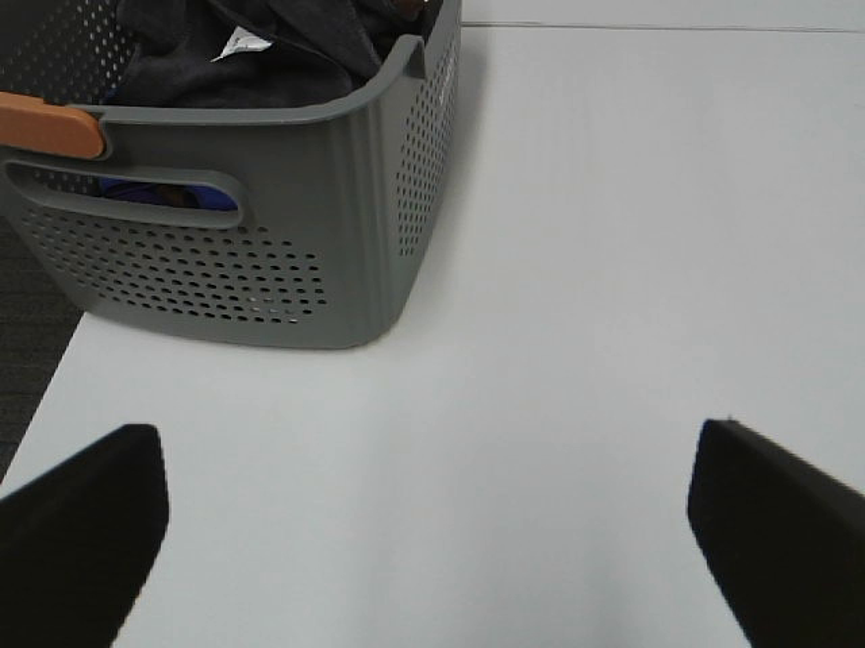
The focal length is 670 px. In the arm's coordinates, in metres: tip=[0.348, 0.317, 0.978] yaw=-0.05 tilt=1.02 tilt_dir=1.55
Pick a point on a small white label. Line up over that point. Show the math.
Small white label: pixel (245, 41)
Going straight down, the gripper lands: below the picture
Gap right in the picture ≈ -0.126 m
Gap up in the picture ≈ 0.363 m
Picture right, in the arm's axes = (cos(yaw), sin(yaw)) = (cos(-0.05), sin(-0.05)) = (0.999, -0.050)
Picture up, in the arm's axes = (-sin(yaw), cos(yaw)) = (0.050, 0.999)
Move = gap right * picture right + gap up * picture up = -0.126 * (0.999, -0.050) + 0.363 * (0.050, 0.999) = (-0.108, 0.369) m
New position = tip + move = (0.348, 0.317) + (-0.108, 0.369) = (0.240, 0.686) m
Distance to move = sqrt((-0.108)^2 + 0.369^2) = 0.384 m
Lined up already (within 0.02 m)? 0.384 >= 0.02, so no
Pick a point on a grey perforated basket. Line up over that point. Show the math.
Grey perforated basket: pixel (345, 203)
Going straight down, the gripper lands: below the picture
Gap right in the picture ≈ -0.043 m
Gap up in the picture ≈ 0.184 m
Picture right, in the arm's axes = (cos(yaw), sin(yaw)) = (cos(-0.05), sin(-0.05)) = (0.999, -0.050)
Picture up, in the arm's axes = (-sin(yaw), cos(yaw)) = (0.050, 0.999)
Move = gap right * picture right + gap up * picture up = -0.043 * (0.999, -0.050) + 0.184 * (0.050, 0.999) = (-0.034, 0.186) m
New position = tip + move = (0.348, 0.317) + (-0.034, 0.186) = (0.314, 0.503) m
Distance to move = sqrt((-0.034)^2 + 0.186^2) = 0.189 m
Lined up already (within 0.02 m)? 0.189 >= 0.02, so no
